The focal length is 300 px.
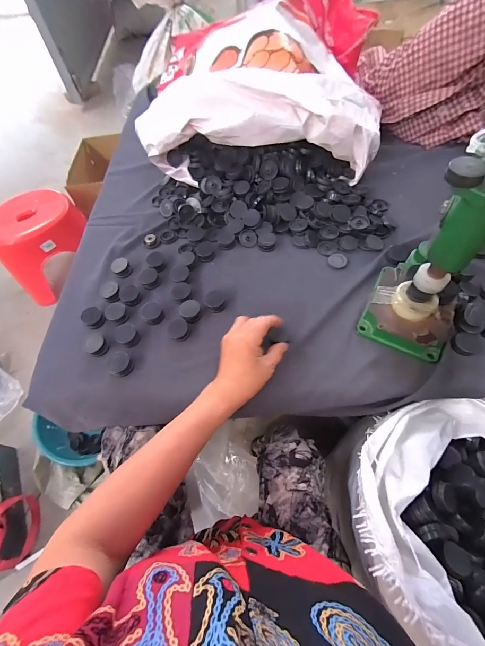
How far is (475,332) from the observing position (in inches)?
17.58

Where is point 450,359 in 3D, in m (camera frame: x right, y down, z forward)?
(0.293, 0.052, 0.425)

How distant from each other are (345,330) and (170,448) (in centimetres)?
30.3

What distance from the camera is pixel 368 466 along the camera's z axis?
37.5cm

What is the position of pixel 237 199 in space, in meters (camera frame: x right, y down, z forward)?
(-0.009, -0.243, 0.595)

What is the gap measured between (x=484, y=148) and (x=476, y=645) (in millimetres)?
468

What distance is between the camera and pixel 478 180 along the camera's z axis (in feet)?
0.934

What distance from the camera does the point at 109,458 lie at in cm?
46.8

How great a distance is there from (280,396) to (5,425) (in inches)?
35.81

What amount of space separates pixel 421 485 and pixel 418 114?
2.428 feet

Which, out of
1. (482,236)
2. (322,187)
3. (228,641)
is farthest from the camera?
(322,187)

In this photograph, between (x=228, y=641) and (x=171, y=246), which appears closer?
(x=228, y=641)

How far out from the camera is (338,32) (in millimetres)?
727

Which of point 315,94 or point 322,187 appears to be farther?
point 322,187

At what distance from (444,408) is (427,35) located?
711 millimetres

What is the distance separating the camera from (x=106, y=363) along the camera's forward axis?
462 millimetres

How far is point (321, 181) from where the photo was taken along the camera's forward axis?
59.1 centimetres

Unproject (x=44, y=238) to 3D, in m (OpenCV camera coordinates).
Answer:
(-0.685, -0.291, 1.042)

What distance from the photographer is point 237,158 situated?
611 mm

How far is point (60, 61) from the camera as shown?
1781mm

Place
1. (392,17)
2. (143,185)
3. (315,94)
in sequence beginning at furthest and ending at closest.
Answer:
1. (392,17)
2. (143,185)
3. (315,94)

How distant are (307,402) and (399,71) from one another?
0.714 metres

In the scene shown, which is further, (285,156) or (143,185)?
(143,185)
